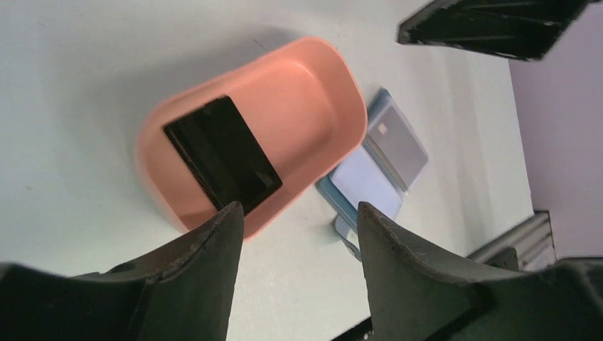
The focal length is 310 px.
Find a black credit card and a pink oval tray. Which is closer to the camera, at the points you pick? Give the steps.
Black credit card: pixel (210, 136), depth ~ 22.8 cm
Pink oval tray: pixel (294, 92), depth ~ 28.4 cm
Comparison: 22.8 < 28.4
Answer: black credit card
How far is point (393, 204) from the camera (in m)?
0.341
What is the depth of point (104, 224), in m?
0.189
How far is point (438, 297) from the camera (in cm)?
5.9
